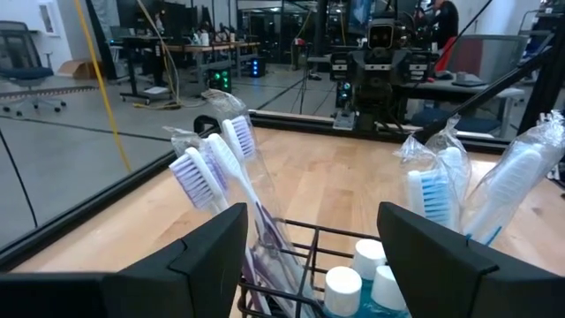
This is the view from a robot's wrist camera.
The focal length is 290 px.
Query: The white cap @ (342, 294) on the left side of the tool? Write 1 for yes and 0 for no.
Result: 0
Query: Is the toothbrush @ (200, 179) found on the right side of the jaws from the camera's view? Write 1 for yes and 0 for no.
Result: 0
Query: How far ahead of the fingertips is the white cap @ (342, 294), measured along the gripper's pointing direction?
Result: about 1.5 inches
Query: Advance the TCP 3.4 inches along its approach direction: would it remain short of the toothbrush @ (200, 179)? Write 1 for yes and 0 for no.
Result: 0
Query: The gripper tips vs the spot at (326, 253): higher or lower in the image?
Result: higher
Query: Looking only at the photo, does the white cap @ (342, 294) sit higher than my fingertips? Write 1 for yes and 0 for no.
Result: 0
